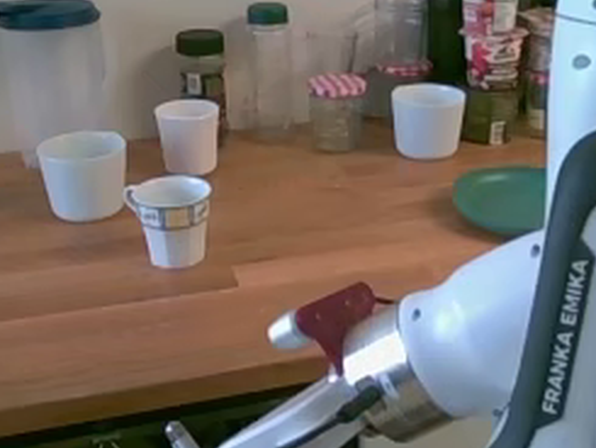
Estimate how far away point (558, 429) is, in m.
0.500
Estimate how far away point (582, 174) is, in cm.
48.6
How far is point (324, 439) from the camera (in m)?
0.581
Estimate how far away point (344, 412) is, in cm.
57.5
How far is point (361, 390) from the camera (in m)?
0.606
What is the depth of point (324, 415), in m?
0.580
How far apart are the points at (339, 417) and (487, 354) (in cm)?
9.5
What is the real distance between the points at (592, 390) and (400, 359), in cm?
14.1
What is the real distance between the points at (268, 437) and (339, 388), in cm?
5.9
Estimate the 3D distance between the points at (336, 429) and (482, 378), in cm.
9.4
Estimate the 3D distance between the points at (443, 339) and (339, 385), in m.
0.077
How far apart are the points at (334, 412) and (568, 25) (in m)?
0.256
